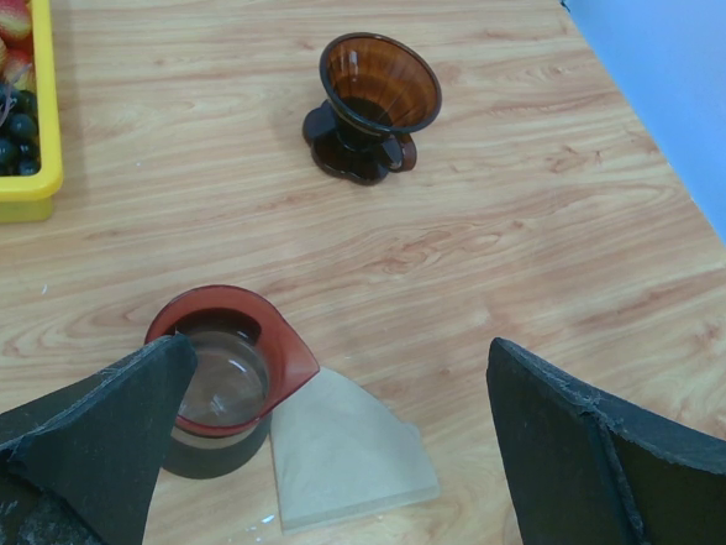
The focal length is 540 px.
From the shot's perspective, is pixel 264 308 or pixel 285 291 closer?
pixel 264 308

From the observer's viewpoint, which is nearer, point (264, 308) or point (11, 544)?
point (11, 544)

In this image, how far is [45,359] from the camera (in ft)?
1.116

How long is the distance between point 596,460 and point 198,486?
308mm

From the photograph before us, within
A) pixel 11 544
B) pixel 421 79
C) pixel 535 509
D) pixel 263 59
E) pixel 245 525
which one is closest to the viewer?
pixel 11 544

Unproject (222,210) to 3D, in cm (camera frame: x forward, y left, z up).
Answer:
(43.3, 11.5, 5.0)

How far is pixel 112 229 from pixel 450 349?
0.283m

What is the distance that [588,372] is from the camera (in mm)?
482

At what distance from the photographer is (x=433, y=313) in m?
0.456

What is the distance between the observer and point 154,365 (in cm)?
12.2

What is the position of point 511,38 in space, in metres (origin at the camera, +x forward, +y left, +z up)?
(0.669, -0.182, 0.286)

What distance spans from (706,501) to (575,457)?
33 millimetres

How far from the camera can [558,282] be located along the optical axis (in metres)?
0.518

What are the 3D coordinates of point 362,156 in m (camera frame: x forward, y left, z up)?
(0.479, 0.001, 0.103)

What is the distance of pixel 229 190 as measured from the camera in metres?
0.443

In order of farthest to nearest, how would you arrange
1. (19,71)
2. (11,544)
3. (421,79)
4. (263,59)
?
1. (263,59)
2. (421,79)
3. (19,71)
4. (11,544)

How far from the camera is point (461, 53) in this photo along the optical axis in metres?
0.624

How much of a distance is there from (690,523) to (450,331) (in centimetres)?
39.0

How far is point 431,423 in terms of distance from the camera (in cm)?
41.1

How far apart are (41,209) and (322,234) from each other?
0.212 meters

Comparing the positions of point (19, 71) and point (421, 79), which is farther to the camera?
point (421, 79)

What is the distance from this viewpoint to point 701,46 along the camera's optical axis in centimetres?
66.6

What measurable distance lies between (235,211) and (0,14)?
0.697ft
